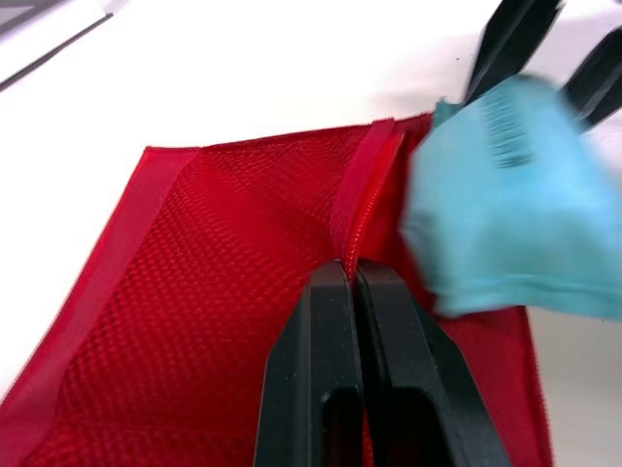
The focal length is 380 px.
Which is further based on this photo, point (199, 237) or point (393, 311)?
point (199, 237)

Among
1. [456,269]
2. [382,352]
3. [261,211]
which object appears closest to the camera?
[382,352]

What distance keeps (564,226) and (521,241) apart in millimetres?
10

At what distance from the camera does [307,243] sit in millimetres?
126

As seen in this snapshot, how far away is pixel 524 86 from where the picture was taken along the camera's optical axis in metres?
0.130

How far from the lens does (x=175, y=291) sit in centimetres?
13.5

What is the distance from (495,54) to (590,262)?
0.082 metres

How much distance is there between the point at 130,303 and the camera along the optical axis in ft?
0.454

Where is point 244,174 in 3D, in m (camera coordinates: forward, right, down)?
(0.167, -0.030, -0.026)

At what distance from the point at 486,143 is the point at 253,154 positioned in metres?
0.101

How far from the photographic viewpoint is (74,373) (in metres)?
0.130

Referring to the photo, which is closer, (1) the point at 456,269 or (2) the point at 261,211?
(1) the point at 456,269

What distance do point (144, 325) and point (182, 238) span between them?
3.8 cm

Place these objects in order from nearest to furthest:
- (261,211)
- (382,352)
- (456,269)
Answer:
(382,352) < (456,269) < (261,211)

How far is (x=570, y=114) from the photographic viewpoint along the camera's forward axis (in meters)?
0.120

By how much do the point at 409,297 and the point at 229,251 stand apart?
83 millimetres

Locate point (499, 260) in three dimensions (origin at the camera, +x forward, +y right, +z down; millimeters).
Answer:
(100, 49, 7)

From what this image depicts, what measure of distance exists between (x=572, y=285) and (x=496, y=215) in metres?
0.025

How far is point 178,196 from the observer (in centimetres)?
17.2

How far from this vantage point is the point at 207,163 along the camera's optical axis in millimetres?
183

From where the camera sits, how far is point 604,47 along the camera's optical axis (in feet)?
0.395

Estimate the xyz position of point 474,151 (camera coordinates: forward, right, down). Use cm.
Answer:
(11.9, 5.1, -2.6)
